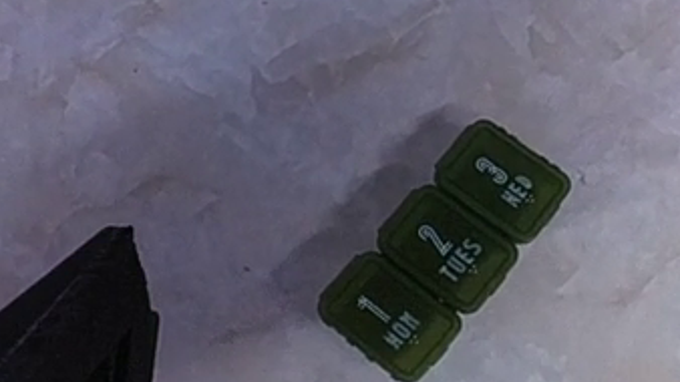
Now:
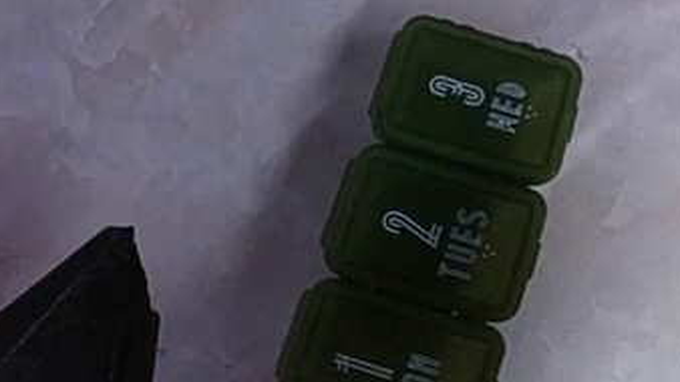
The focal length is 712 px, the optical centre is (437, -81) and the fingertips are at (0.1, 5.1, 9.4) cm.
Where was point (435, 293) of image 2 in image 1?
[433, 282]
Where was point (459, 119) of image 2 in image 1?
[486, 188]
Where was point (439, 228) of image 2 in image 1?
[450, 245]
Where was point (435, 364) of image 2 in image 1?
[416, 323]
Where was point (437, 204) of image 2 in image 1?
[455, 231]
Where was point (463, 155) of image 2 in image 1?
[480, 210]
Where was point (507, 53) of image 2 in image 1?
[530, 159]
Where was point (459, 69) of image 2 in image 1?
[498, 158]
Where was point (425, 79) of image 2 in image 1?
[475, 157]
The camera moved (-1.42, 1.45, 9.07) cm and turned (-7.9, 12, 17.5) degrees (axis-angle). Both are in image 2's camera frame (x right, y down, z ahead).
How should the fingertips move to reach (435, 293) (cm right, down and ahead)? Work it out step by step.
Same point in image 1: (433, 282)
Lens distortion: too large to triangulate
Depth: about 12.4 cm
Right of the camera: about 0.0 cm
Down from the camera: about 7.2 cm
Offset = (right, down, depth) - fingertips = (0.0, 7.2, 12.4) - (0.1, 5.1, 9.4) = (-0.1, 2.1, 3.0) cm
Between the fingers? no
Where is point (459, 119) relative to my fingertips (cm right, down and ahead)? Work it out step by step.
Same point in image 1: (486, 188)
Lens distortion: too large to triangulate
Depth: about 14.1 cm
Right of the camera: about 0.5 cm
Down from the camera: about 4.1 cm
Offset = (right, down, depth) - fingertips = (0.5, 4.1, 14.1) - (0.1, 5.1, 9.4) = (0.4, -1.0, 4.7) cm
Between the fingers? no
